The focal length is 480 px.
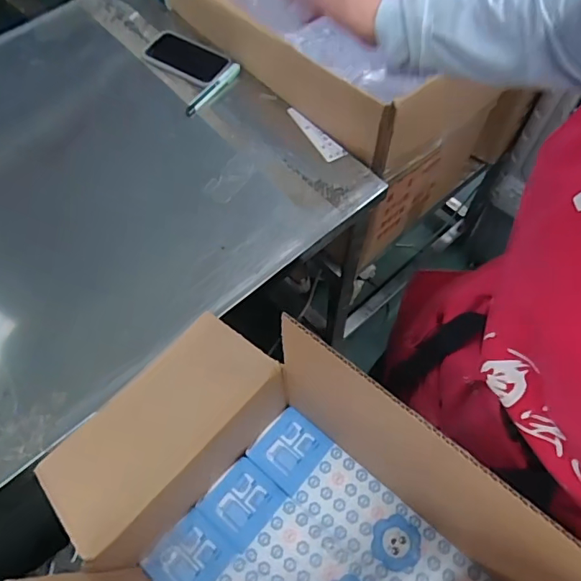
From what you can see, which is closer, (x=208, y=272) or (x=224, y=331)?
(x=224, y=331)

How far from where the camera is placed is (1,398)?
58.7cm

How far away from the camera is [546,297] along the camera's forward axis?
0.274m

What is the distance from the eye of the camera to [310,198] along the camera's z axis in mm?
697

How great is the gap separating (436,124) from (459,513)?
66.9cm

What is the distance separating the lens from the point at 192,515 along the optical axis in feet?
1.923

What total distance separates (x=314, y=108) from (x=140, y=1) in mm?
424

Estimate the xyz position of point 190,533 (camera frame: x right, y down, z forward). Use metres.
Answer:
(-0.121, 0.292, 0.579)

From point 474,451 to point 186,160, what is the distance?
572 mm

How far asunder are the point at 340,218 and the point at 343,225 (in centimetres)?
1.2

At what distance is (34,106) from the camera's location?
0.792m

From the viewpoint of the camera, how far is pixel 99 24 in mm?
849

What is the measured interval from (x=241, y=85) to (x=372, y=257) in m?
0.444

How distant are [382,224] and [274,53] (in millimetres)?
362

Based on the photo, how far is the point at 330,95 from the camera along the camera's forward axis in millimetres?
681

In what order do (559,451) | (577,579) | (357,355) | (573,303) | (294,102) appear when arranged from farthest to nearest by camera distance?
(357,355)
(294,102)
(577,579)
(559,451)
(573,303)

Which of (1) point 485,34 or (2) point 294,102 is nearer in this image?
(1) point 485,34

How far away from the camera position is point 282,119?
77.1cm

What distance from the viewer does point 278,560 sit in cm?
56.7

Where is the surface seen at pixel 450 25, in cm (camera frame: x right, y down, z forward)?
(14.5, -24.0, 43.5)

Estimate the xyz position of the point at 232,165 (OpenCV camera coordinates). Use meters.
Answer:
(-0.087, -0.188, 0.723)

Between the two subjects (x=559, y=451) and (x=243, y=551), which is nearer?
(x=559, y=451)

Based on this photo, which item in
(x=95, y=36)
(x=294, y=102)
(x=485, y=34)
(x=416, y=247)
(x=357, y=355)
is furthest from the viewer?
(x=416, y=247)
